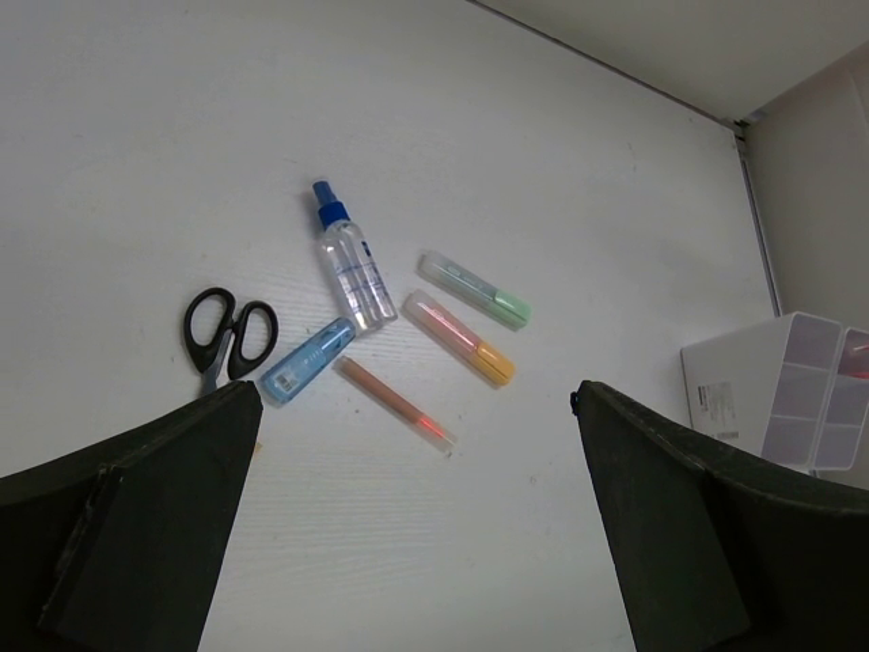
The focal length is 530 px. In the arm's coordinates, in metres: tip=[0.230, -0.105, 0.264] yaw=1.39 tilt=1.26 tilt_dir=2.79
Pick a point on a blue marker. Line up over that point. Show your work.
Blue marker: pixel (300, 367)
Going straight down, the gripper lands at: (252, 465)
Gap right in the image ≈ 0.025 m
Gap up in the image ≈ 0.070 m
Image right, in the arm's axes = (cos(yaw), sin(yaw)) = (cos(1.39), sin(1.39)) = (0.180, 0.984)
Image up, in the arm's axes = (-sin(yaw), cos(yaw)) = (-0.984, 0.180)
Move = gap right × image right + gap up × image up = 0.025 × (0.180, 0.984) + 0.070 × (-0.984, 0.180) = (-0.064, 0.037) m
Goal = tip + move = (0.230, -0.105) + (-0.064, 0.037) = (0.166, -0.068) m
Distance to move = √((-0.064)² + 0.037²) = 0.074 m
Lined up already (within 0.02 m)? 0.074 ≥ 0.02, so no
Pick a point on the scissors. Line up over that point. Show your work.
Scissors: pixel (207, 356)
Going straight down, the gripper lands at: (252, 465)
Gap right in the image ≈ -0.039 m
Gap up in the image ≈ 0.072 m
Image right, in the arm's axes = (cos(yaw), sin(yaw)) = (cos(1.39), sin(1.39)) = (0.180, 0.984)
Image up, in the arm's axes = (-sin(yaw), cos(yaw)) = (-0.984, 0.180)
Move = gap right × image right + gap up × image up = -0.039 × (0.180, 0.984) + 0.072 × (-0.984, 0.180) = (-0.078, -0.025) m
Goal = tip + move = (0.230, -0.105) + (-0.078, -0.025) = (0.152, -0.130) m
Distance to move = √((-0.078)² + (-0.025)²) = 0.082 m
Lined up already (within 0.02 m)? 0.082 ≥ 0.02, so no
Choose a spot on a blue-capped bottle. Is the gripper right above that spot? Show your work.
Blue-capped bottle: pixel (360, 288)
Going straight down, the gripper lands at: (252, 465)
Gap right in the image ≈ 0.064 m
Gap up in the image ≈ 0.137 m
Image right, in the arm's axes = (cos(yaw), sin(yaw)) = (cos(1.39), sin(1.39)) = (0.180, 0.984)
Image up, in the arm's axes = (-sin(yaw), cos(yaw)) = (-0.984, 0.180)
Move = gap right × image right + gap up × image up = 0.064 × (0.180, 0.984) + 0.137 × (-0.984, 0.180) = (-0.123, 0.088) m
Goal = tip + move = (0.230, -0.105) + (-0.123, 0.088) = (0.107, -0.017) m
Distance to move = √((-0.123)² + 0.088²) = 0.151 m
Lined up (within 0.02 m)? 0.151 ≥ 0.02, so no
